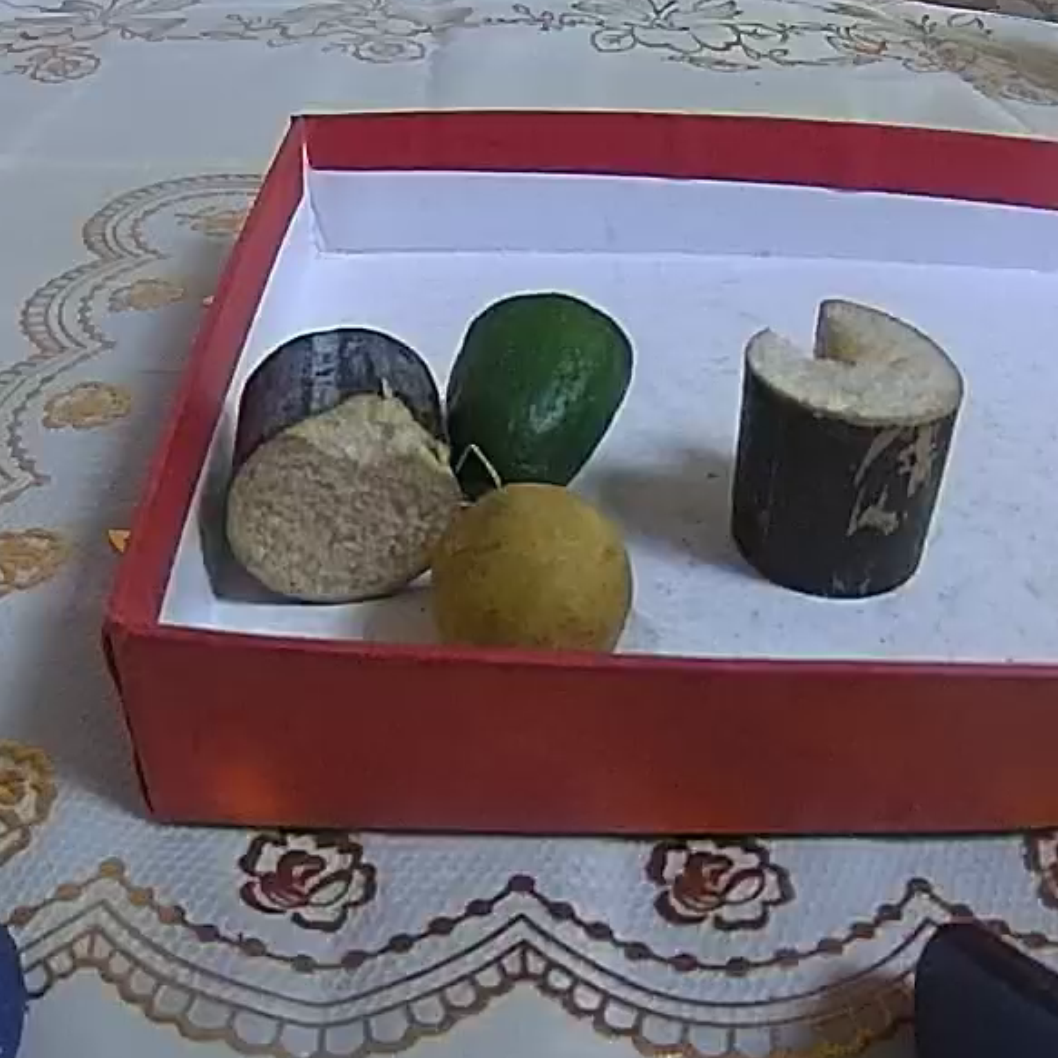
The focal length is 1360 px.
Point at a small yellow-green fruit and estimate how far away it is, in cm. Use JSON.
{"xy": [532, 570], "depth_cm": 17.4}
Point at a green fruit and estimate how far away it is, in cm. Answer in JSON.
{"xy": [543, 365], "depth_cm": 21.2}
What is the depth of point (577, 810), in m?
0.166
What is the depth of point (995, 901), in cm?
16.3
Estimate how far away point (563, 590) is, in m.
0.174
